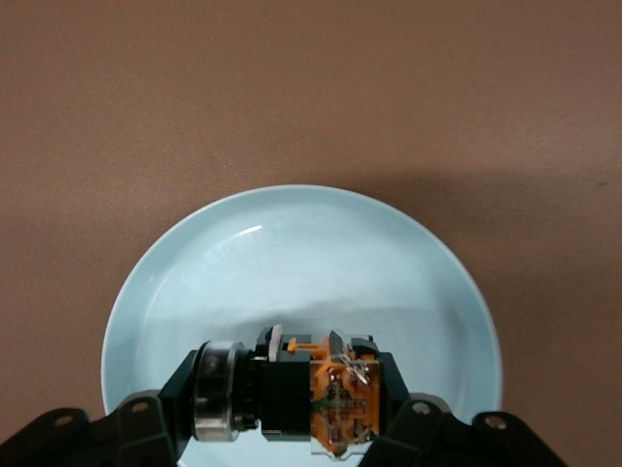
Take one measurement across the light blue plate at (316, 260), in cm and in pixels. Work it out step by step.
Physical size ≈ 16.7 cm
Edge pixels: (118, 296), (485, 305)
Size in pixels = √((485 - 118)² + (305 - 296)²) = 367 px
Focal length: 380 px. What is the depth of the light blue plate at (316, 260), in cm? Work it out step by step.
Depth = focal length × physical size / size in pixels = 380 × 16.7 / 367 = 17.3 cm
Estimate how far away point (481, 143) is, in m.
0.181
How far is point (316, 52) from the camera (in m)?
0.178
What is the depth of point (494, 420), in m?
0.103
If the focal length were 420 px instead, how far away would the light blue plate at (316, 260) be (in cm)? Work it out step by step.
Depth = focal length × physical size / size in pixels = 420 × 16.7 / 367 = 19.1 cm
